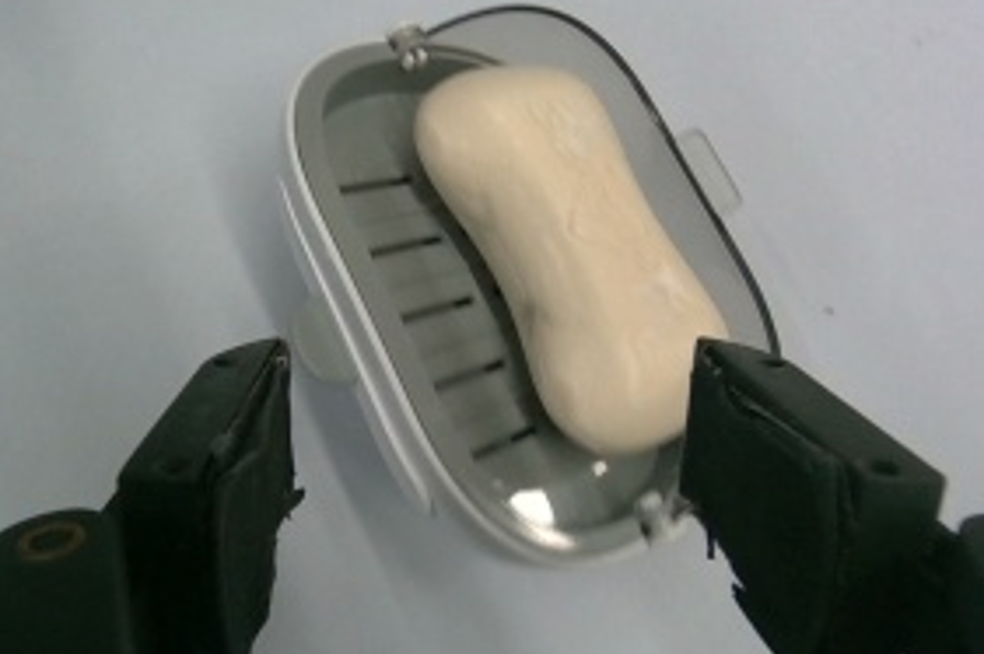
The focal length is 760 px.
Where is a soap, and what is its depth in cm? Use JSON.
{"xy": [523, 155], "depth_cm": 16.1}
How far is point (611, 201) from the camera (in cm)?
16.2
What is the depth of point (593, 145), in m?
0.16
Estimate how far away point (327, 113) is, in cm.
17.7
